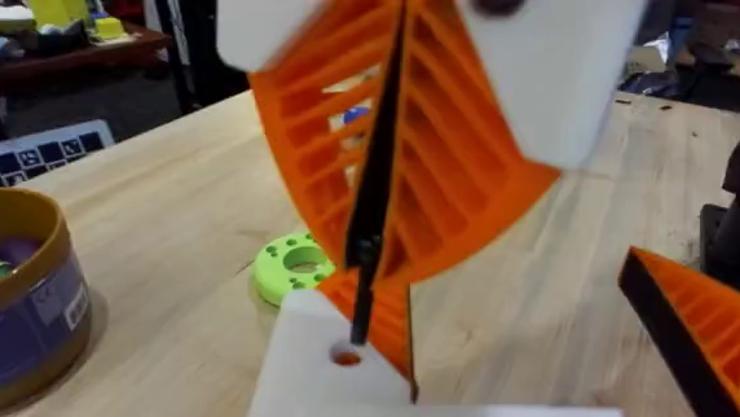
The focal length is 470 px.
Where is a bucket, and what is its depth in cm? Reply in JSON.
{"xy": [27, 311], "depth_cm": 28.3}
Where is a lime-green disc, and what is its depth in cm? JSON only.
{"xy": [296, 264], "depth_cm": 43.1}
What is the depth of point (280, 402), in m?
0.098
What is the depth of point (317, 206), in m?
0.147
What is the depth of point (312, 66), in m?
0.130
